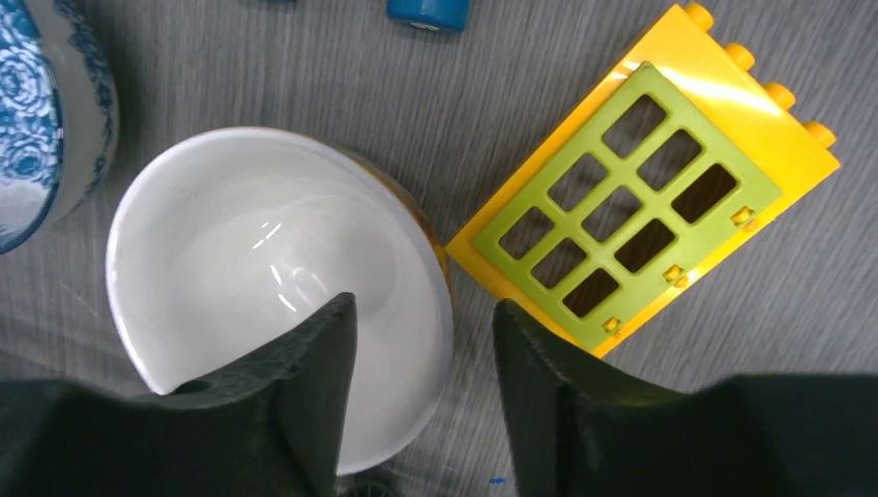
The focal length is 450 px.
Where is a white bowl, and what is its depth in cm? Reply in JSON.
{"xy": [260, 227], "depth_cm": 16.7}
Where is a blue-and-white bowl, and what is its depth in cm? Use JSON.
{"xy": [59, 111], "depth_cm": 13.5}
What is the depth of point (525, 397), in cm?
10.6
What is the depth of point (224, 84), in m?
0.181
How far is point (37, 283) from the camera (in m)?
0.233
